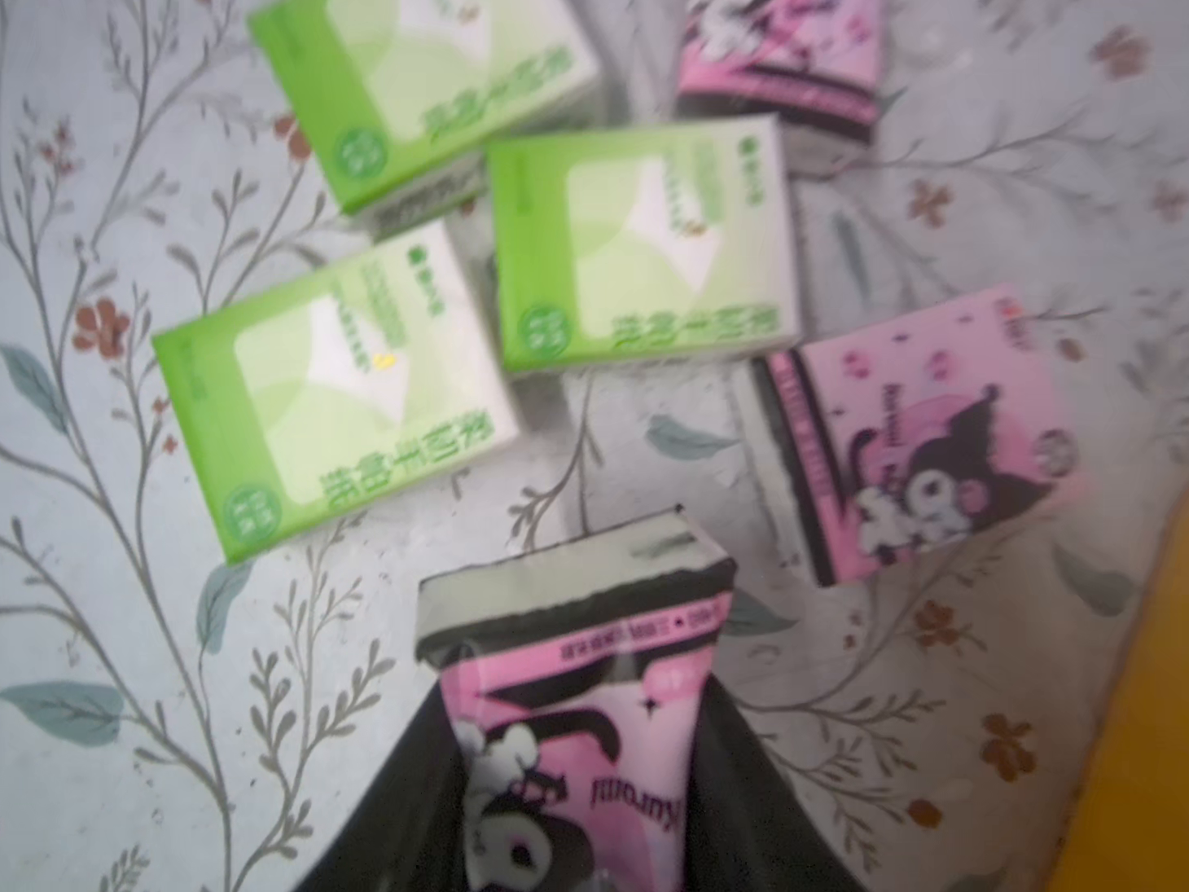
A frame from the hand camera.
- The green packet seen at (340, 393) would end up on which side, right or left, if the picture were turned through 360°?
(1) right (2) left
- 2
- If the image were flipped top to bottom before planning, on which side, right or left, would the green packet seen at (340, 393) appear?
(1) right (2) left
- 2
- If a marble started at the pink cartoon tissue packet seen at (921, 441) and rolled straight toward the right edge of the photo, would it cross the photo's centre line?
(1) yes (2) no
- 2
